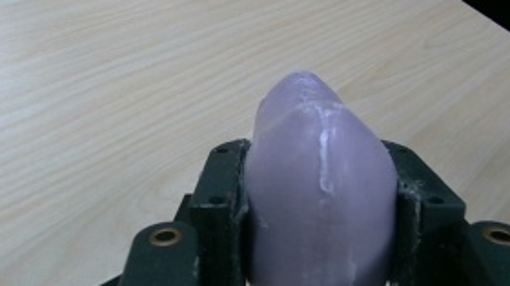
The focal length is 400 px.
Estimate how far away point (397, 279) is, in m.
0.081
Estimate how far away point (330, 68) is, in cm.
35.7
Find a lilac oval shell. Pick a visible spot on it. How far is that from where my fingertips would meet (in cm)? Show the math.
Where the fingertips would meet: at (310, 170), depth ≈ 11.4 cm
Lilac oval shell: at (321, 175), depth ≈ 7.2 cm
Forward = object depth - fingertip depth = 7.2 - 11.4 = -4.2 cm
Right of the fingertips ≈ -0.1 cm
Down from the fingertips ≈ -0.2 cm
Straight-line distance = sqrt(forward^2 + right^2 + down^2) = sqrt((-4.2)^2 + (-0.1)^2 + (-0.2)^2) = 4.2 cm
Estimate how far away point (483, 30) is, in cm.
45.9
